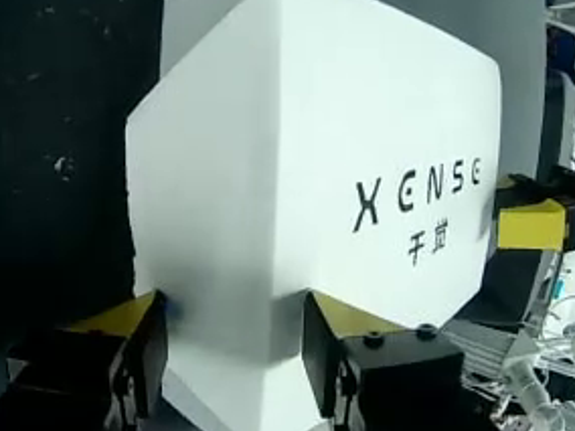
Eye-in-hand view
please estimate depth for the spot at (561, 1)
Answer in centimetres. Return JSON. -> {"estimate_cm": 295}
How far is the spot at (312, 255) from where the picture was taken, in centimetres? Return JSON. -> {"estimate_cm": 12}
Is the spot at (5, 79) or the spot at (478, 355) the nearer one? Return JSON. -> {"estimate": "spot at (5, 79)"}
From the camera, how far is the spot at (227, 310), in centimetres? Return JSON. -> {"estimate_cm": 11}
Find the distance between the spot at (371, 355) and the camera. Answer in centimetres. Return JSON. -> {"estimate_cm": 8}
